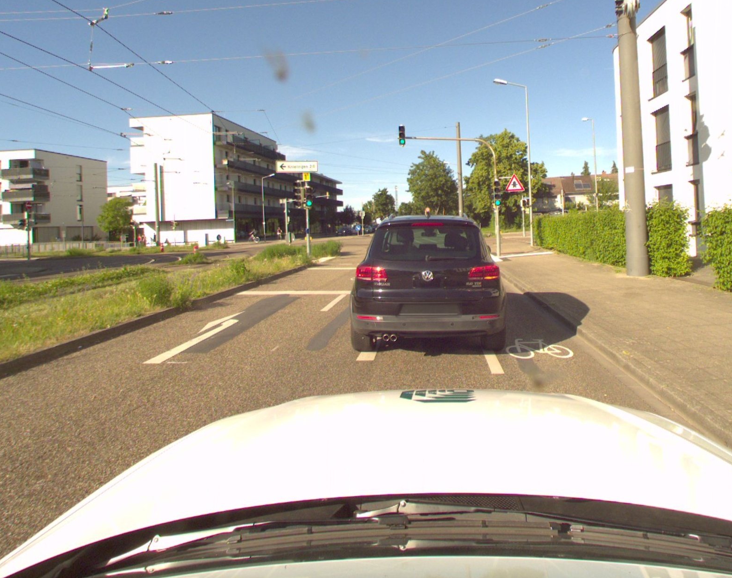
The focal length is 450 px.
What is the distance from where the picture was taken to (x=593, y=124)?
28.0 metres

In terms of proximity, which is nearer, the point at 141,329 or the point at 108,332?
the point at 108,332

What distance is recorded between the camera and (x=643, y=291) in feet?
26.0

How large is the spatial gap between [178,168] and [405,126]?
48499 millimetres

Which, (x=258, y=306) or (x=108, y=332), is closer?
(x=108, y=332)

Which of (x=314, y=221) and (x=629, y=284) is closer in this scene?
(x=629, y=284)

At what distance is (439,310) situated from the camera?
5.08m

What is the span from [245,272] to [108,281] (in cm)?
524

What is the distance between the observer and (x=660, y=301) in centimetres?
693

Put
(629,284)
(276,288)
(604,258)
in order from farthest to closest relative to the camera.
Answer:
(604,258) > (276,288) > (629,284)

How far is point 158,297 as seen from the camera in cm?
871

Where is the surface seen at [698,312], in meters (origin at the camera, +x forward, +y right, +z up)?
(5.97, 4.74, -0.37)

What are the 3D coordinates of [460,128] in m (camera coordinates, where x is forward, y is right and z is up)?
(48.73, 10.85, 18.03)

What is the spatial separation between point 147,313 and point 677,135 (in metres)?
16.3

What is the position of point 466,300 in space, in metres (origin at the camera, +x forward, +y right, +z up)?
(4.72, 1.08, -0.11)

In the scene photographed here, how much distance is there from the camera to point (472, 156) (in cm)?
4785

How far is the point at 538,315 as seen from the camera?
7.24 m

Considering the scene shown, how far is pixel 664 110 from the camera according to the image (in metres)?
14.7

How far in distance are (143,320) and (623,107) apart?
10704 mm

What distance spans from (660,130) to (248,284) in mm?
15423

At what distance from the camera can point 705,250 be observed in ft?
25.1

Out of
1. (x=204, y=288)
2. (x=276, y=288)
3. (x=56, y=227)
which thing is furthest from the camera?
(x=56, y=227)

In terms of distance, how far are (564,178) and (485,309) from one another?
2935 inches
